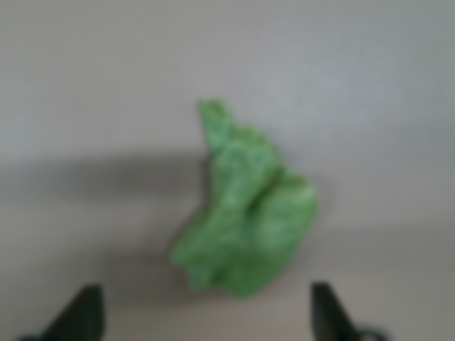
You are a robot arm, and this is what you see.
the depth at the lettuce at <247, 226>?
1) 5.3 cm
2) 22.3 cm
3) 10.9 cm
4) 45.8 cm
2

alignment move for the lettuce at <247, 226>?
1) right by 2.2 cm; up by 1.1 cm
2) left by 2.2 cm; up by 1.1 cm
1

